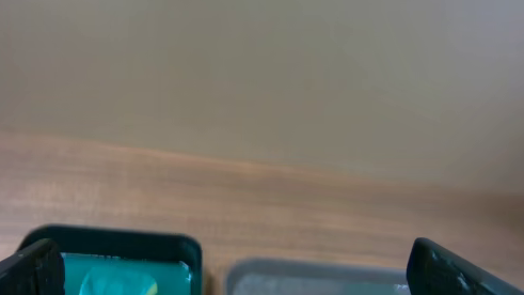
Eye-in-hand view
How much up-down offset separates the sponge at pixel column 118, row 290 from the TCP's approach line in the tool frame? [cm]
20.5 cm down
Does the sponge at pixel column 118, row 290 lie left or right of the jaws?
left
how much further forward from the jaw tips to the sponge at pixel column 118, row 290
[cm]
15.9 cm
